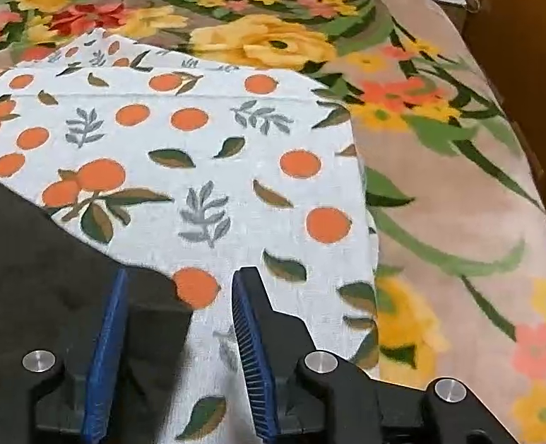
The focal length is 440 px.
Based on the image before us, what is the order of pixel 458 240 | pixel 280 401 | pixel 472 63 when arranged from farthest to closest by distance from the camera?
pixel 472 63
pixel 458 240
pixel 280 401

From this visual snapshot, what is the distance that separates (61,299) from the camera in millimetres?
153

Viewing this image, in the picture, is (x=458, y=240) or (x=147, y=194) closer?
(x=147, y=194)

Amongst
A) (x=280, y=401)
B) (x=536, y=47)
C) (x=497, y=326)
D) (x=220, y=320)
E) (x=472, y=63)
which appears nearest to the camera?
(x=280, y=401)

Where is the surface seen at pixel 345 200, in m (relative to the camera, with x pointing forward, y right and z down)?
(0.215, 0.036, -0.010)

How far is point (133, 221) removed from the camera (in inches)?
7.75

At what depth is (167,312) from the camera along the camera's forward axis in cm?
15.8

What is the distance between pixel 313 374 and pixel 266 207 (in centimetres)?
13.5

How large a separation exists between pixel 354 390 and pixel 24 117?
0.834 feet

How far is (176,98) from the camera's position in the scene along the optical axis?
258mm

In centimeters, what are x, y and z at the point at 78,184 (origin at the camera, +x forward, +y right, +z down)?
(20.7, -9.8, -1.8)

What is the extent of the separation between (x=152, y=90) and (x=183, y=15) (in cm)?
77.4

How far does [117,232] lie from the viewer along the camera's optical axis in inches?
7.56

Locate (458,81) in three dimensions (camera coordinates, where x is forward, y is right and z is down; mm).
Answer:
(810, 390, -267)

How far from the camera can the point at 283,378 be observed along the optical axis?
0.080 m

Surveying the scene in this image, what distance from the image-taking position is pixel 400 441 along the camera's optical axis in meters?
0.074

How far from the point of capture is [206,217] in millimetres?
202

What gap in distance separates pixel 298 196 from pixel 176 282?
0.073 m

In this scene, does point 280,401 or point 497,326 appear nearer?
point 280,401

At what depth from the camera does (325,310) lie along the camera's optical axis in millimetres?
177

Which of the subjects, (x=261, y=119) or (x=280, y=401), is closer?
(x=280, y=401)

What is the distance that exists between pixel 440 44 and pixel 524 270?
62.1 centimetres

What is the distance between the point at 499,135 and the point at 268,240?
672 mm
